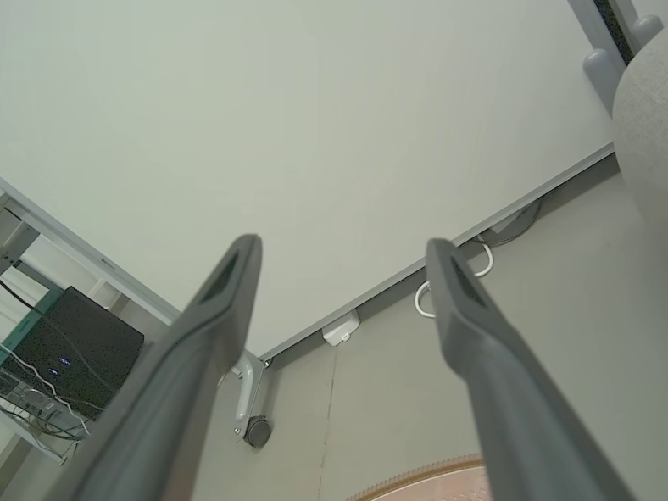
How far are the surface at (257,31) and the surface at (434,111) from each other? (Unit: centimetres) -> 30.8 centimetres
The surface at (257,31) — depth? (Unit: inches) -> 24.3 inches
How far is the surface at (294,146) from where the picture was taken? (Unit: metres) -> 0.725 metres
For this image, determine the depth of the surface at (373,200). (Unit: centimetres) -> 78.1 centimetres
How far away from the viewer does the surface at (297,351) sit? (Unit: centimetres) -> 111.2 centimetres
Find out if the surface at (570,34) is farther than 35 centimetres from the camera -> Yes
